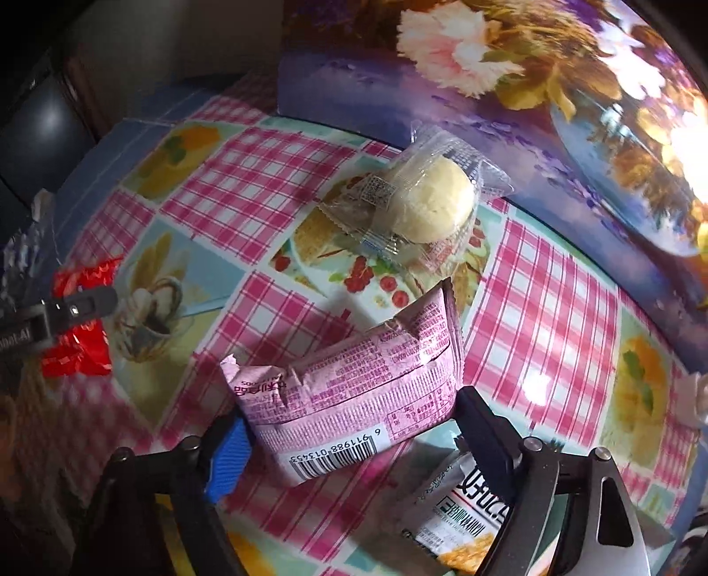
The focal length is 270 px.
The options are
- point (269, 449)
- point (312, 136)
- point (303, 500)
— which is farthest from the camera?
point (312, 136)

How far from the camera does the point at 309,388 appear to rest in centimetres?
8.8

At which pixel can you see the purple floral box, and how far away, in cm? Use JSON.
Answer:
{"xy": [487, 111], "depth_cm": 13.0}

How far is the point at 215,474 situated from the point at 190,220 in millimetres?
177

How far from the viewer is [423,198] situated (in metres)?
0.123

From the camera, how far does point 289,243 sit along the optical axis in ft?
0.514

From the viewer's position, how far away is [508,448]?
66 mm

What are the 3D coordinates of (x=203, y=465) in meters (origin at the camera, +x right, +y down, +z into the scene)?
(-0.046, 0.045, 0.061)

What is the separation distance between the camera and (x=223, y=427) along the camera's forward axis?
81 millimetres

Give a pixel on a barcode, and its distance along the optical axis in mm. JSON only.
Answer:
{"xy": [336, 456], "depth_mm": 91}

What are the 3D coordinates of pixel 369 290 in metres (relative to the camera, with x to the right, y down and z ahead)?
(0.006, -0.012, 0.146)

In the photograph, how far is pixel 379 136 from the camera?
0.186 m

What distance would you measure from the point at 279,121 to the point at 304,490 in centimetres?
29.3

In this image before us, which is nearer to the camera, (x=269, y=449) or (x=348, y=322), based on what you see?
(x=269, y=449)

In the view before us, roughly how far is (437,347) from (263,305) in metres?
0.098

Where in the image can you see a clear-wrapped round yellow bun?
[425, 204]

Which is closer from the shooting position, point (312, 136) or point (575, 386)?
point (575, 386)

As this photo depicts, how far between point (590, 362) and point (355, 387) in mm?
163

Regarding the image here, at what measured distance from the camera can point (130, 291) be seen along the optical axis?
0.149m

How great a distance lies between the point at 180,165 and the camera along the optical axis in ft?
0.628
